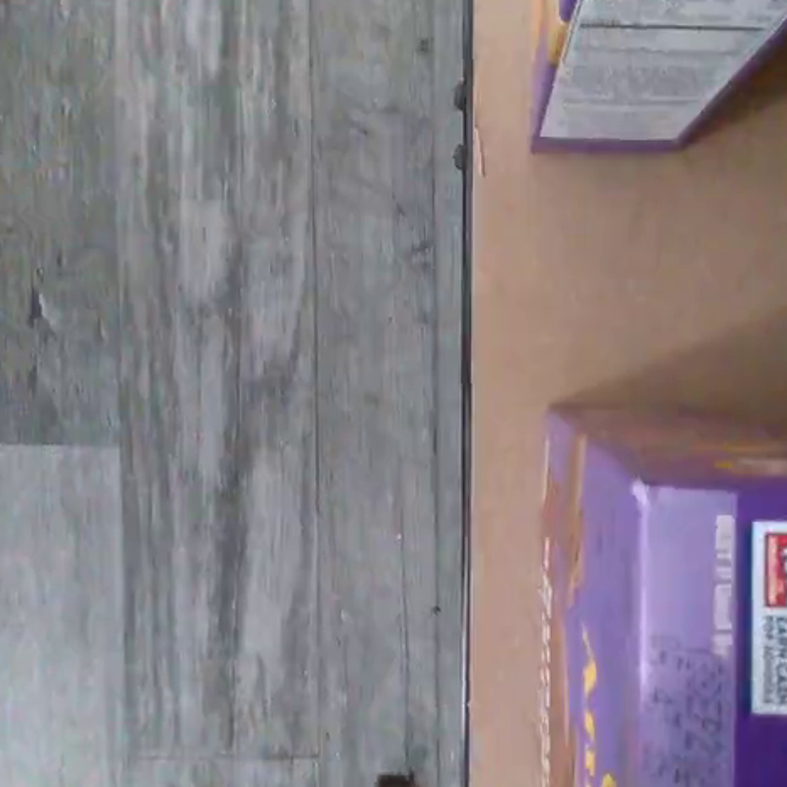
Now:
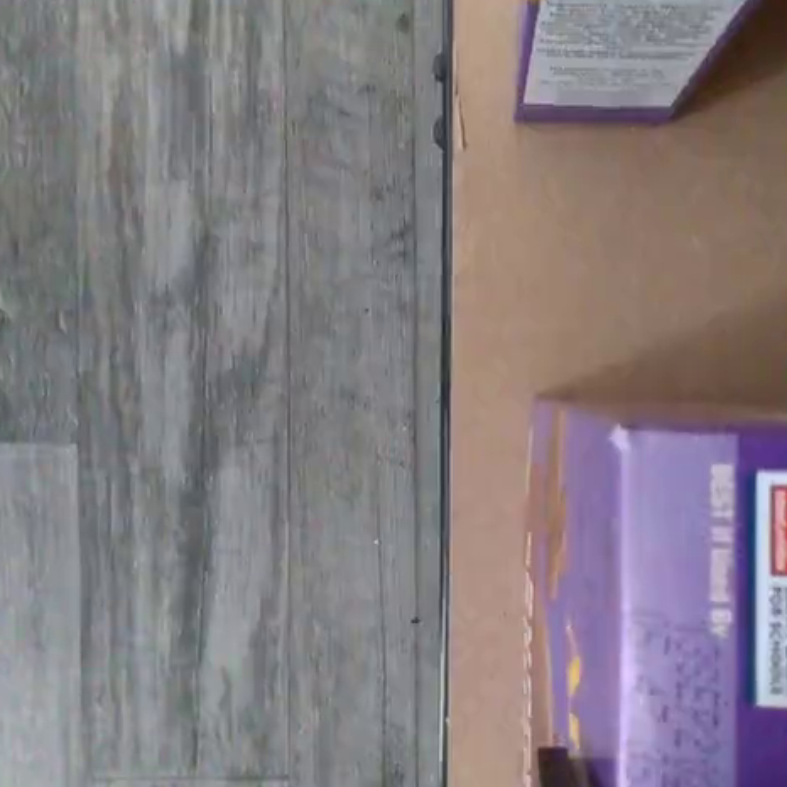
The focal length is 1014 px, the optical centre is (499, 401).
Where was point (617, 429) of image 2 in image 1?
[638, 483]
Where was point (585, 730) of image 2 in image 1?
[600, 726]
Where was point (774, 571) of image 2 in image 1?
[767, 603]
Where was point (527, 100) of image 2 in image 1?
[544, 133]
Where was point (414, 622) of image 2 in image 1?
[435, 611]
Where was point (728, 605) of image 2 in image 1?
[729, 631]
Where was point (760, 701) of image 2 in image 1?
[756, 710]
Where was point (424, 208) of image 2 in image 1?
[444, 223]
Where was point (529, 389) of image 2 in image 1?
[544, 399]
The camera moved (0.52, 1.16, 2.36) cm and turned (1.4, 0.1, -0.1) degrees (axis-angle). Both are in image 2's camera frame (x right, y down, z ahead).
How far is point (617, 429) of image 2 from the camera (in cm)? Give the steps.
In image 1: (638, 483)
Lens distortion: small
With the camera's turn undone = (638, 483) rotated by (-1.4, -0.1, 0.1) degrees = (636, 508)
Parallax in y = 508 - 429 = 79 px
Pixels from centre = 508 - 401 = 107 px
Depth = (focal length · move down - pixels from centre · move ahead) / parallax = (1014 · 1.16 - 107 · 2.36) / 79 = (1176.24 - 252.52) / 79 = 923.72 / 79 = 11.7 cm
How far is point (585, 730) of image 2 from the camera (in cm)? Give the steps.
In image 1: (600, 726)
Lens distortion: small
With the camera's turn undone = (600, 726) rotated by (-1.4, -0.1, 0.1) degrees = (598, 754)
Parallax in y = 754 - 730 = 24 px
Pixels from centre = 754 - 401 = 353 px
Depth = (focal length · move down - pixels from centre · move ahead) / parallax = (1014 · 1.16 - 353 · 2.36) / 24 = (1176.24 - 833.08) / 24 = 343.16 / 24 = 14.3 cm
